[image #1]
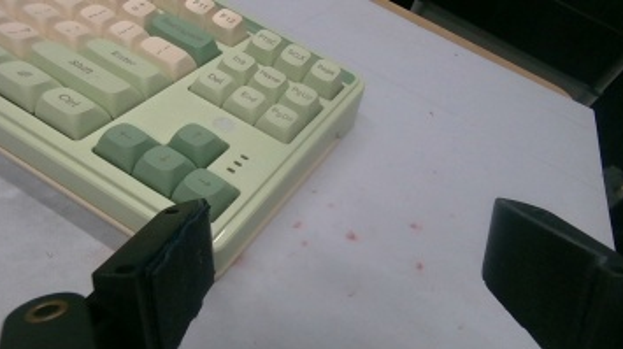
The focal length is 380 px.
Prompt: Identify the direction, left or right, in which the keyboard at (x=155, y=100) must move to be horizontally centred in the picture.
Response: right

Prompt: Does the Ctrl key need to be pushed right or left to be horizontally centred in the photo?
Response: right

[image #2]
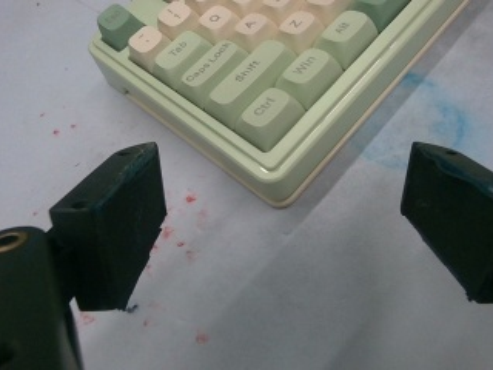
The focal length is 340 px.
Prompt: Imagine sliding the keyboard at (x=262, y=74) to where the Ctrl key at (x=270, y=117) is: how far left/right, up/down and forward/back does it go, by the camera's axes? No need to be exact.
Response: 0 cm to the right, then 2 cm down, then 1 cm back

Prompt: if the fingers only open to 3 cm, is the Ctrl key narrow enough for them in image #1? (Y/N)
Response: Y

